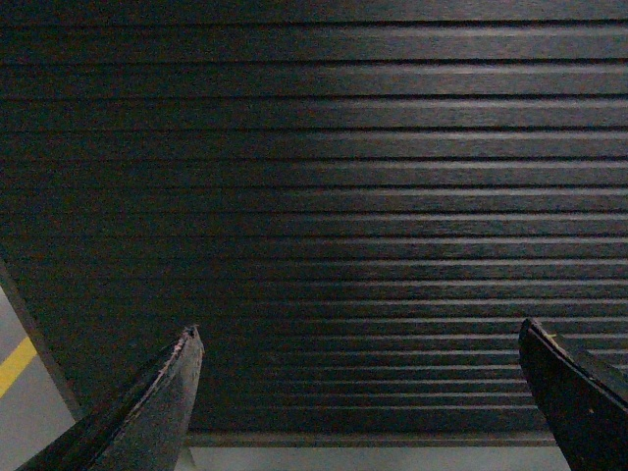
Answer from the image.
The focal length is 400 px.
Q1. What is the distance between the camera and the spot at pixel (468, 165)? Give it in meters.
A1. 0.308 m.

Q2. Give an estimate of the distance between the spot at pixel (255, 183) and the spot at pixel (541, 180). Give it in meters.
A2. 0.228 m.

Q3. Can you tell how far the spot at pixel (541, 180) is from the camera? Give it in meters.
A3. 0.312 m.

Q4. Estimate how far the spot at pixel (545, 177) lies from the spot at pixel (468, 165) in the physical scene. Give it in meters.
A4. 0.063 m.

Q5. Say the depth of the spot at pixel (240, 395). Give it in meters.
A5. 0.450 m.

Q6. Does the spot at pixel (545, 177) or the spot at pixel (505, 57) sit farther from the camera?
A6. The spot at pixel (545, 177).

